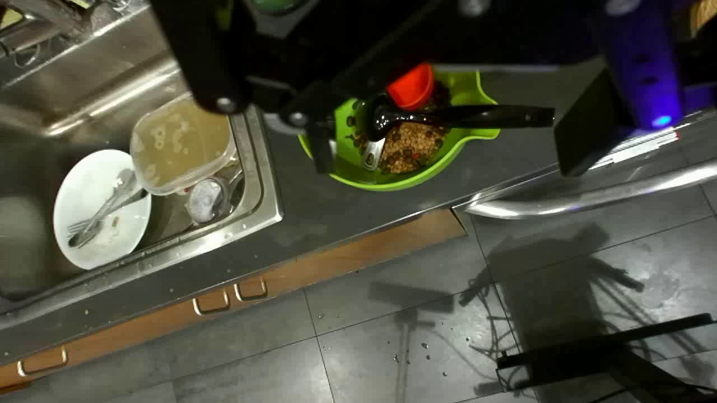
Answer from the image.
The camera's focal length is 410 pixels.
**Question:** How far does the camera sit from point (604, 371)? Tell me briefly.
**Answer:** The distance from the camera to point (604, 371) is 40.8 inches.

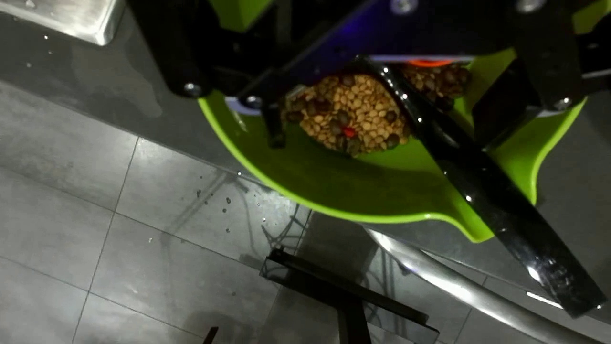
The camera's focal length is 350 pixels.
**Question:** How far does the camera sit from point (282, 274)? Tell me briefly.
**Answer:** The distance from the camera to point (282, 274) is 42.3 inches.

